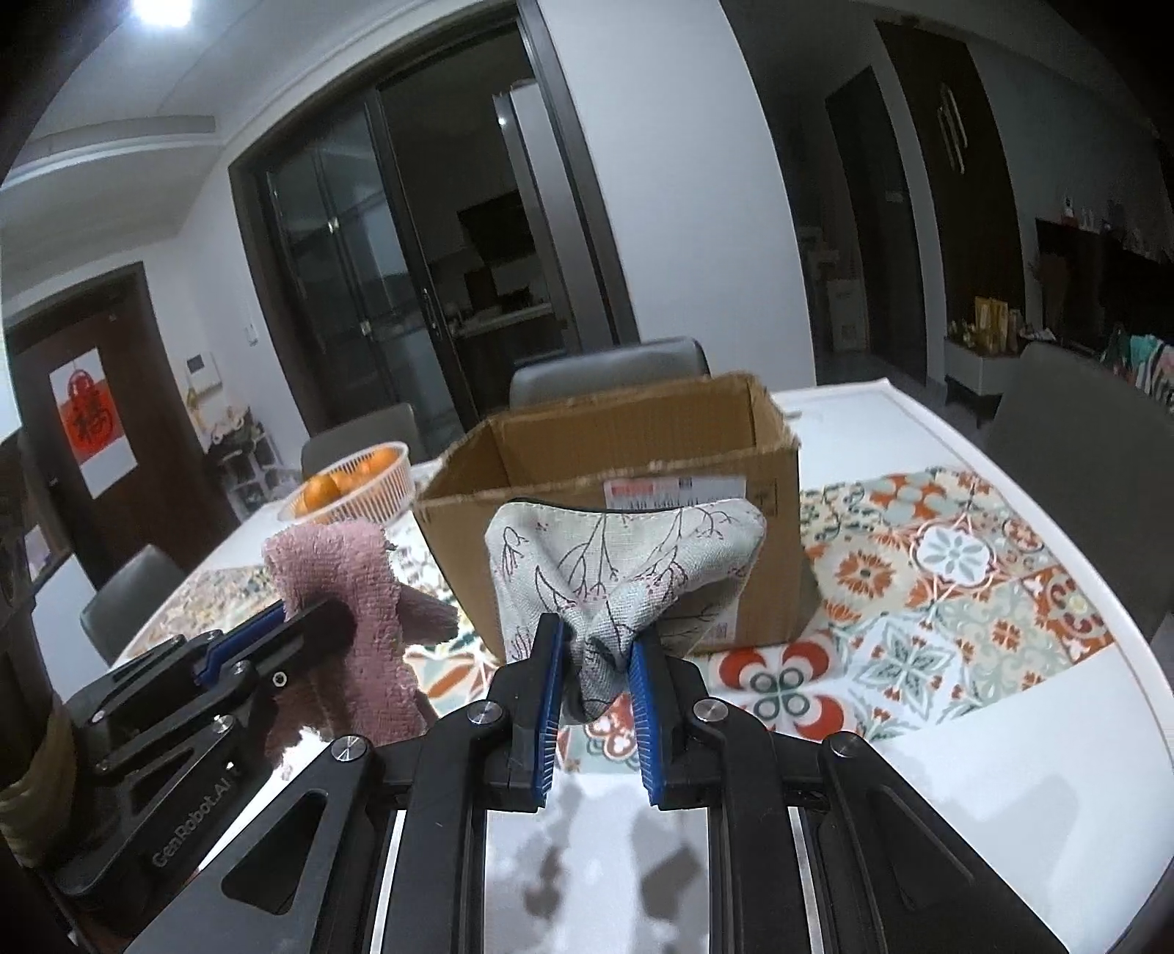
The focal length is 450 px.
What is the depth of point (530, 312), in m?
3.239
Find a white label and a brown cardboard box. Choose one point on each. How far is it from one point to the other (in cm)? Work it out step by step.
White label: pixel (625, 492), depth ≈ 23.6 cm
Brown cardboard box: pixel (556, 452), depth ≈ 39.3 cm
Offset across the image ≈ 6.3 cm
Depth offset = 39.3 - 23.6 = 15.7 cm
Total distance = sqrt(offset across the image^2 + depth offset^2) = sqrt(6.3^2 + 15.7^2) = 16.9 cm
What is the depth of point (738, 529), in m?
0.124
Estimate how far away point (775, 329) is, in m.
1.341
